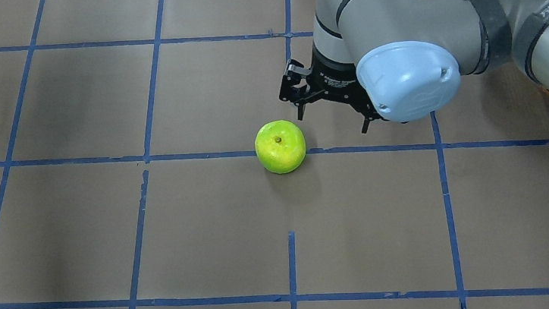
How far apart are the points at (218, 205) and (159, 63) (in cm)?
30.6
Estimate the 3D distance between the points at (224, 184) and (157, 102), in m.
0.204
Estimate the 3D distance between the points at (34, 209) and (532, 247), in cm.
78.8
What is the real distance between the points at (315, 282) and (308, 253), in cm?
4.5
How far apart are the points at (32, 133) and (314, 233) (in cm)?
52.2
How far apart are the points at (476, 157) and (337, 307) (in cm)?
33.5
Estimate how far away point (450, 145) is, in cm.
87.3
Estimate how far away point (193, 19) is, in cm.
101.0
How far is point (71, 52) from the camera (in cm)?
99.5
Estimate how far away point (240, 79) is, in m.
0.947
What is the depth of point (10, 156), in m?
0.909
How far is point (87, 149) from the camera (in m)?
0.906
